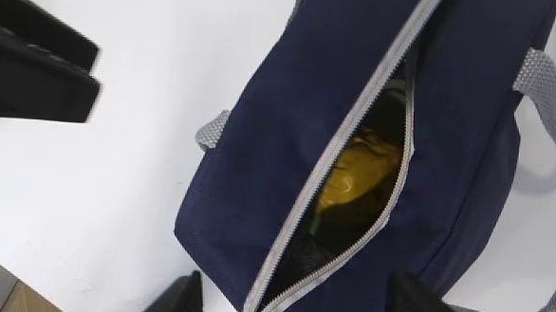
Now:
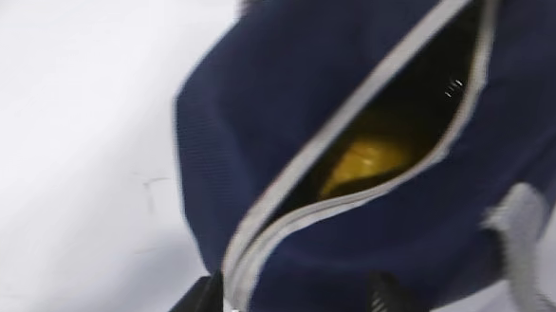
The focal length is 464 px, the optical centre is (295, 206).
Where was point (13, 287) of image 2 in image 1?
[121, 302]
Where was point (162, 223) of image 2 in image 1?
hidden
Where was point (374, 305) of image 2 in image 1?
on the gripper
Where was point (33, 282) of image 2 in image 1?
[133, 295]
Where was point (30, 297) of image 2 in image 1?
[135, 307]
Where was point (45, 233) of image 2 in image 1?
[128, 256]
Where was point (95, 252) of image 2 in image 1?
[168, 264]
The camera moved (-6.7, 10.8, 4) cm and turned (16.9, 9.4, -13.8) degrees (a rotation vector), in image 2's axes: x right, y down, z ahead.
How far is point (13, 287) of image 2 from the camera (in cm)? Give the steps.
Same point in image 1: (121, 302)
Lens distortion: small
Corrected for the turn = (121, 302) rotated by (-16.9, -9.4, 13.8) degrees = (-37, 408)
Shift in y = 408 - 287 = 121 px
Pixels from centre = 408 - 206 = 202 px
Depth = (focal length × move down - pixels from centre × move ahead) / shift = (464 × 10.8 - 202 × 4) / 121 = (5011.2 - 808) / 121 = 4203.2 / 121 = 34.7 cm
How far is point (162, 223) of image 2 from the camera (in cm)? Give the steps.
Same point in image 1: hidden, so can't triangulate
Depth by eye ≈ 36.9 cm
